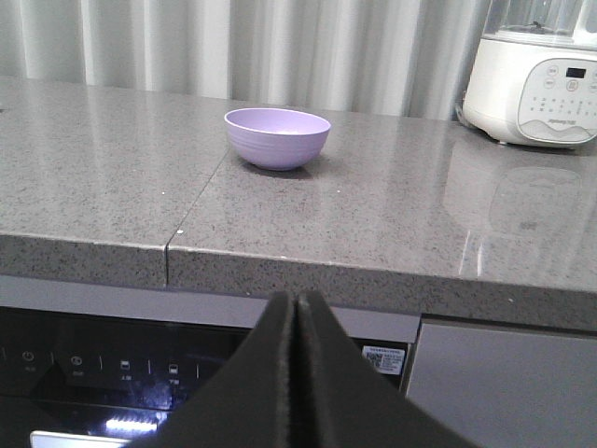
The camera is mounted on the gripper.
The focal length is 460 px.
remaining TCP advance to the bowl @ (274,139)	42.3 centimetres
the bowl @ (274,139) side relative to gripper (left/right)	left
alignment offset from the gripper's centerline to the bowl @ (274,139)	left: 2.2 centimetres, down: 4.4 centimetres
